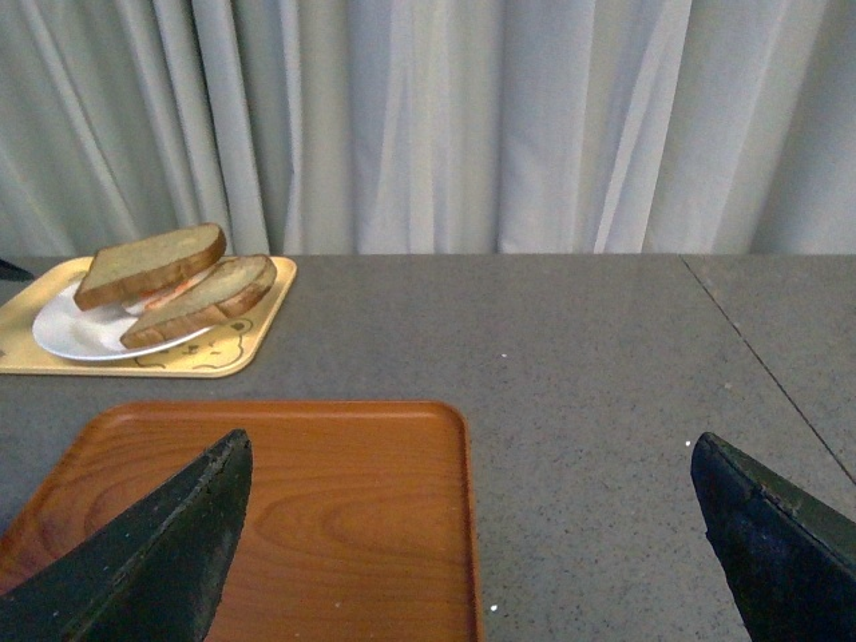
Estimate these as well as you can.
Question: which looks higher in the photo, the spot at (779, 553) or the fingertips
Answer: In the photo, the fingertips appear higher than the spot at (779, 553).

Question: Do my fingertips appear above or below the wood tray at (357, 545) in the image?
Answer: In the image, the fingertips are above the wood tray at (357, 545).

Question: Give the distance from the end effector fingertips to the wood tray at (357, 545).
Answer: The gap is 10.8 in.

